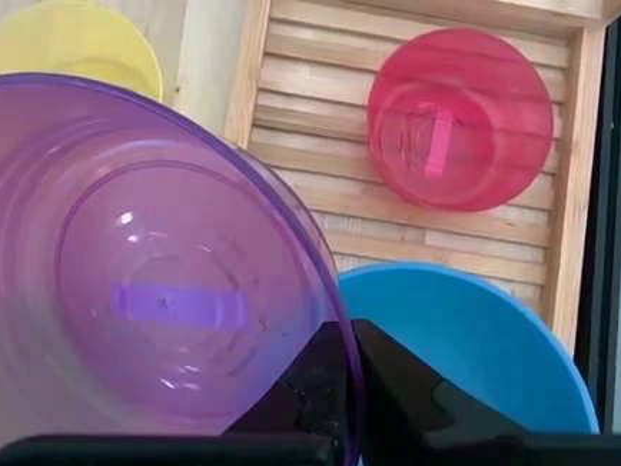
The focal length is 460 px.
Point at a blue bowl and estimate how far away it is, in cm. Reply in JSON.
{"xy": [467, 328], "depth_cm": 21.8}
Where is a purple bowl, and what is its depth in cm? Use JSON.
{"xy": [87, 285], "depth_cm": 13.7}
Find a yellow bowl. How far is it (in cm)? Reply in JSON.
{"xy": [62, 36], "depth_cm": 30.6}
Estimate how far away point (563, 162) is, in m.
0.327
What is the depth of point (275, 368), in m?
0.130
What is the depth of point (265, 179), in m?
0.106
